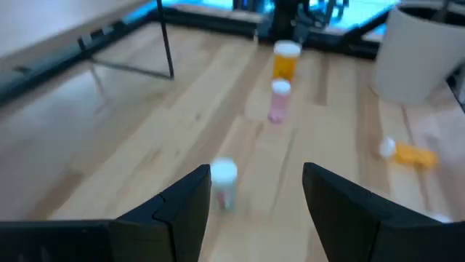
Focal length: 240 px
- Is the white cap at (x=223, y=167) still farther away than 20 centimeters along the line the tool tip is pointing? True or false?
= False.
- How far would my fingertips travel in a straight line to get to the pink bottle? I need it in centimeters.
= 24.8
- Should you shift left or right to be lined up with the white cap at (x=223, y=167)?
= left
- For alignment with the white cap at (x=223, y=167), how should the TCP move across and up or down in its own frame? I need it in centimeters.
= left: 2.2 / down: 5.4
